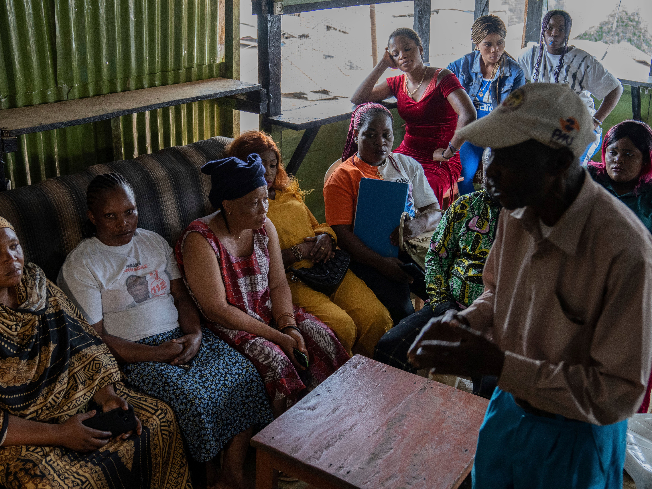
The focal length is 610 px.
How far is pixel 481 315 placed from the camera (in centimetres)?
151

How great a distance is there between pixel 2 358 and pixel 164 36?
2.01 meters

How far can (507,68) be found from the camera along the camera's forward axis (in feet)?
14.6

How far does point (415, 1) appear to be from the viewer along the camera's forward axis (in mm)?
5282

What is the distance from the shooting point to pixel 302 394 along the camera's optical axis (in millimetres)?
2809

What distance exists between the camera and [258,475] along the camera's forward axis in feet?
6.47

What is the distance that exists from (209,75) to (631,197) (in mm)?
2430

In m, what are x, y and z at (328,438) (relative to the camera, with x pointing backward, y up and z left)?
(-1.92, -0.61, -0.01)

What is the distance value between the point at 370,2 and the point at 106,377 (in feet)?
11.5

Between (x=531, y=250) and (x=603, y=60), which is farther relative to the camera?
(x=603, y=60)

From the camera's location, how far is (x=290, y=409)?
2.06 meters

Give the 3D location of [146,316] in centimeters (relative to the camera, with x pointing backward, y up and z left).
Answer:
(-253, -30, 74)

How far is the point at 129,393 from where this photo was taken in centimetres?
230

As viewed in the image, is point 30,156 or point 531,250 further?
point 30,156

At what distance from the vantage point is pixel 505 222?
1.41 meters

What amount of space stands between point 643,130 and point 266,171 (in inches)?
69.9

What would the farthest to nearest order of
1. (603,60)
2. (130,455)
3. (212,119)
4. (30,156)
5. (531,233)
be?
1. (603,60)
2. (212,119)
3. (30,156)
4. (130,455)
5. (531,233)

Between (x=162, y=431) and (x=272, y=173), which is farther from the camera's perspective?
(x=272, y=173)

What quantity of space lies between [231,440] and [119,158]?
1635 millimetres

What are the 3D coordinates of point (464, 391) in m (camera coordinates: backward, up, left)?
(-2.61, -0.63, -0.59)

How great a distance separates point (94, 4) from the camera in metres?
2.92

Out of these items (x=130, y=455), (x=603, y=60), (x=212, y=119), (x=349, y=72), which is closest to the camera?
(x=130, y=455)

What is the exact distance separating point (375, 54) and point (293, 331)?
302 cm
